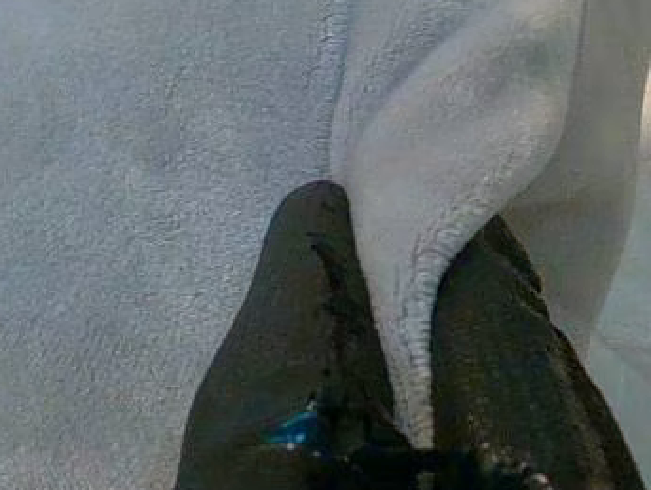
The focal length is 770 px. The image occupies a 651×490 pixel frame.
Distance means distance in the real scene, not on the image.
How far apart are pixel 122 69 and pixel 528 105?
0.066m

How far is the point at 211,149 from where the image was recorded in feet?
0.364

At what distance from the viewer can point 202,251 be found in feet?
0.341

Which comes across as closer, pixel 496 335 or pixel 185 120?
pixel 496 335

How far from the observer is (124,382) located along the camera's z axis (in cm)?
9.5

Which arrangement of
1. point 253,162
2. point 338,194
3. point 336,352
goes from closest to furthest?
point 336,352 → point 338,194 → point 253,162

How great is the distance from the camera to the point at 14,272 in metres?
0.104

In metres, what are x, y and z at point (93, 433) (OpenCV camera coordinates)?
(-0.027, 0.022, 0.091)

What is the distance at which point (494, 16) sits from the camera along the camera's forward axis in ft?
0.308

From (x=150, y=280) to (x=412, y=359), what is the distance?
0.047 metres

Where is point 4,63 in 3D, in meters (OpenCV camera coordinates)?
(-0.054, -0.030, 0.125)

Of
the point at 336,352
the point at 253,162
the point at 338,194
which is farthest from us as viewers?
the point at 253,162

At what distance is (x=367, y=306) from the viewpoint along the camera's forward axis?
2.78 inches

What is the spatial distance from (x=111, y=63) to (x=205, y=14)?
17 mm

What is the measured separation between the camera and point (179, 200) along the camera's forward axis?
0.108 metres

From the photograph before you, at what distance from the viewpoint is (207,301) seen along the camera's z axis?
100 mm

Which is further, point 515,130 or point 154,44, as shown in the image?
point 154,44

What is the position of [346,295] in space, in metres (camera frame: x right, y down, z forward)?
(0.002, 0.004, 0.070)

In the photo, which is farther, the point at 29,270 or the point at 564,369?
the point at 29,270

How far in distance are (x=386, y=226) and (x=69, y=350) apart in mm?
46

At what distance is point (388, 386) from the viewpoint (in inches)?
2.62

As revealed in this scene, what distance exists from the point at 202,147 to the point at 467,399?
0.062m
